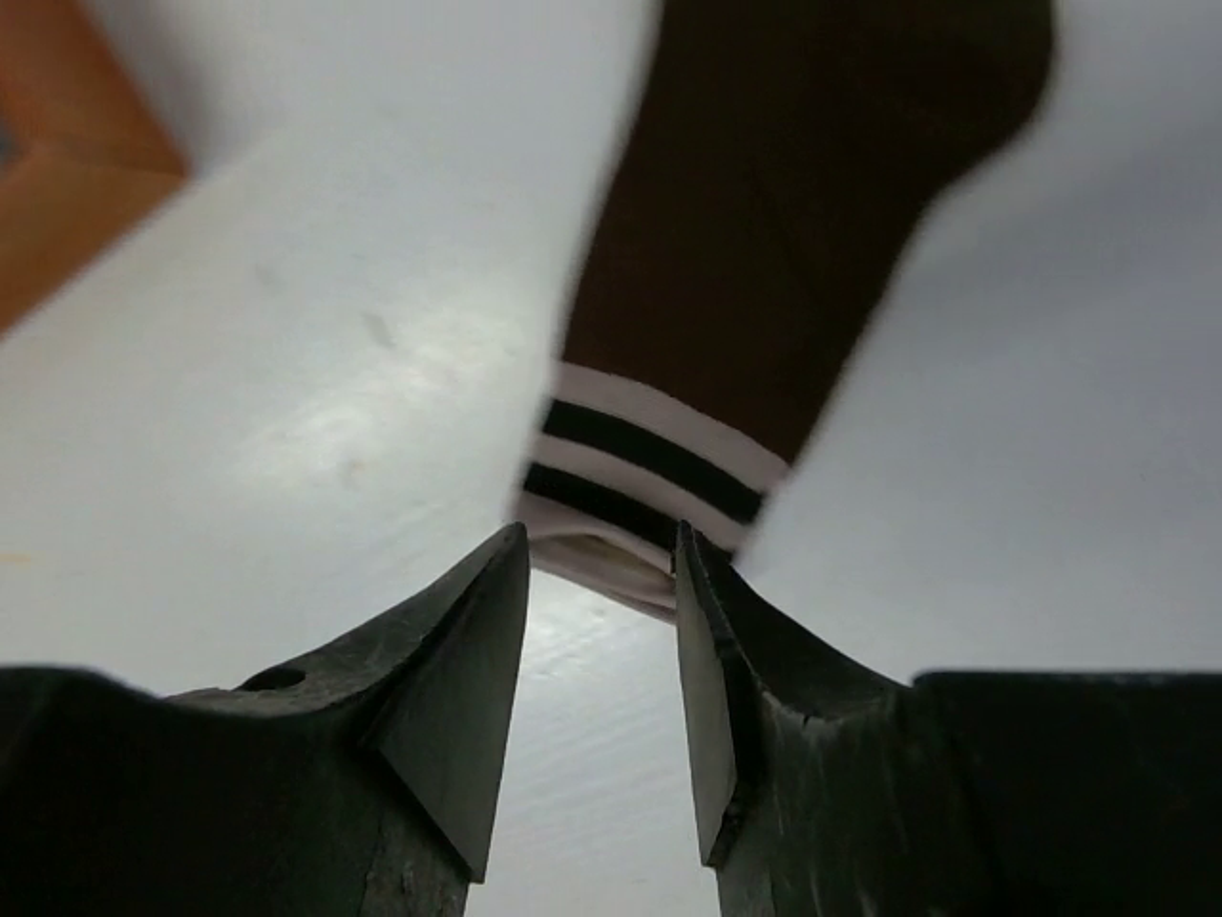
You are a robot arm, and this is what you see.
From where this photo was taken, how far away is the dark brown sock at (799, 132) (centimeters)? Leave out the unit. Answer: 18.5
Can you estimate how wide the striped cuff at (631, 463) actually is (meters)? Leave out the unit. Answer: 0.067
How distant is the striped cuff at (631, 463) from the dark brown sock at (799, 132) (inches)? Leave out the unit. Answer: 3.8
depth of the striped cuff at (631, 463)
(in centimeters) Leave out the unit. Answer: 21.7
